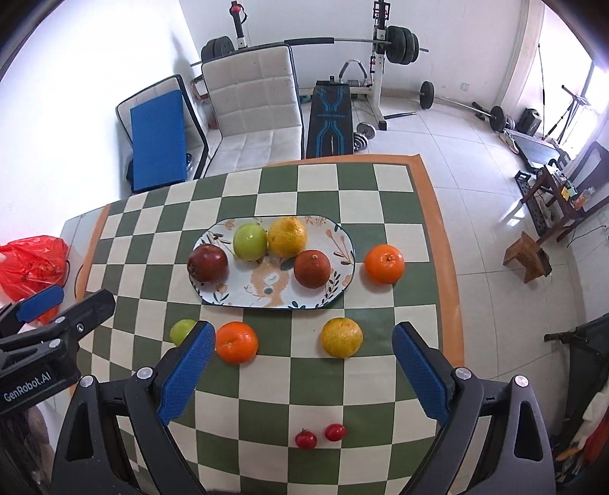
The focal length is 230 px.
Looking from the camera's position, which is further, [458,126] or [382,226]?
[458,126]

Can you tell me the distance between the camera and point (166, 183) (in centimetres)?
86.7

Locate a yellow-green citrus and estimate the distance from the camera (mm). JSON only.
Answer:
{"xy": [341, 337], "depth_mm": 282}

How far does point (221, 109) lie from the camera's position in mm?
870

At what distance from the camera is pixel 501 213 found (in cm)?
115.6

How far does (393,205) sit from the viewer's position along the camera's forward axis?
409 mm

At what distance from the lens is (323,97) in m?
1.42

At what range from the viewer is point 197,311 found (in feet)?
1.20

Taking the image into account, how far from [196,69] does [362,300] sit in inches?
85.97

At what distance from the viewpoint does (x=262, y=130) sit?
0.98 metres

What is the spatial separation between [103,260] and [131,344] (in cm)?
25.1

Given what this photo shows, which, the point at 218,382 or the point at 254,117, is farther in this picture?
the point at 254,117

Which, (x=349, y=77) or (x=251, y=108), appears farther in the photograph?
(x=349, y=77)

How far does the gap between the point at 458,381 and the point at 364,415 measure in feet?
0.94

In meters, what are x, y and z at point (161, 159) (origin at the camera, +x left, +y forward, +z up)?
(0.619, 0.828, 0.433)

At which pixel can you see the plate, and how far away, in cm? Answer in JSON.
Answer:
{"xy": [243, 297], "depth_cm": 35.3}

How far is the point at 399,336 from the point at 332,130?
1490 mm

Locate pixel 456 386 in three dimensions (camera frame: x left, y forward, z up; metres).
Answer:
(-0.055, 0.061, -0.046)

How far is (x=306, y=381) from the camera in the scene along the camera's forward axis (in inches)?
12.16
